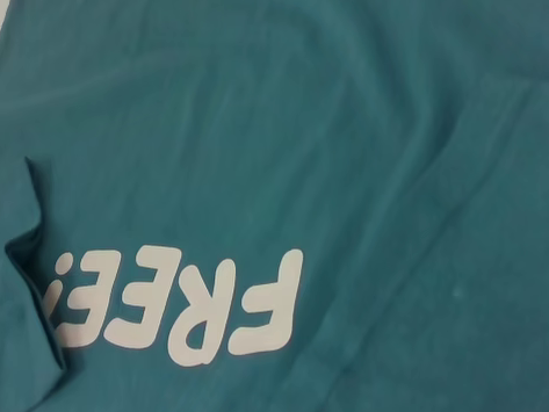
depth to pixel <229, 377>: 0.293 m
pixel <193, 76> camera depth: 0.409 m
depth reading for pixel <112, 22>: 0.491 m
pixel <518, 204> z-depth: 0.258 m
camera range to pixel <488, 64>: 0.296 m
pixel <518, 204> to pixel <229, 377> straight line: 0.133 m
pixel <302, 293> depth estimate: 0.293 m
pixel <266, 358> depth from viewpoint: 0.287 m
